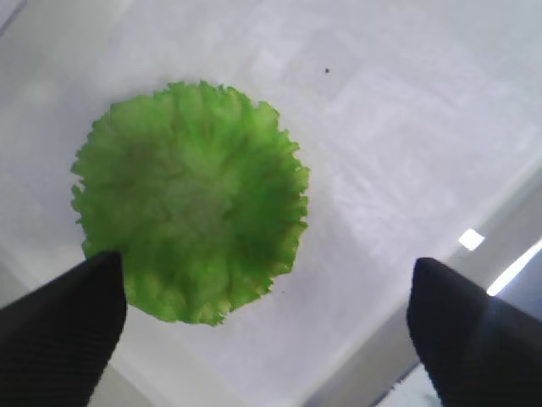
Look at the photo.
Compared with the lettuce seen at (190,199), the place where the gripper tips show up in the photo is lower.
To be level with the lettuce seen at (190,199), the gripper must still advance 0.080 m.
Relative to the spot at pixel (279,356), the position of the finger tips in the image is higher.
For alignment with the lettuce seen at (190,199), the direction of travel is left.
